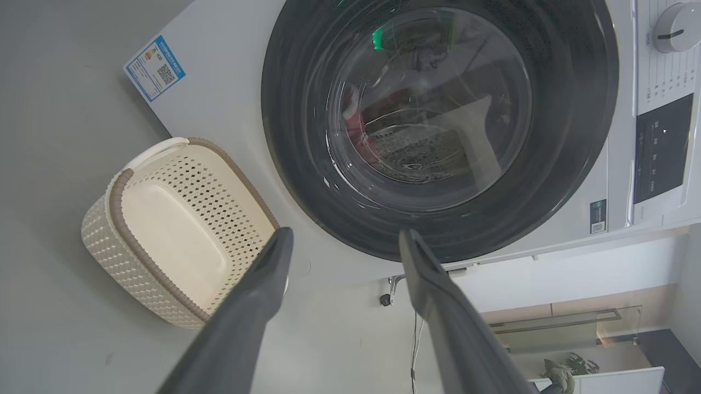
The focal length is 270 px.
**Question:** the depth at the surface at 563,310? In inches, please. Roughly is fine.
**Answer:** 113

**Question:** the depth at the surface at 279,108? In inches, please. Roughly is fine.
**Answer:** 14

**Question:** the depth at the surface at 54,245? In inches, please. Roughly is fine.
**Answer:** 13

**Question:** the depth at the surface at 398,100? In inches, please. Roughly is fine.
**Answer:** 16

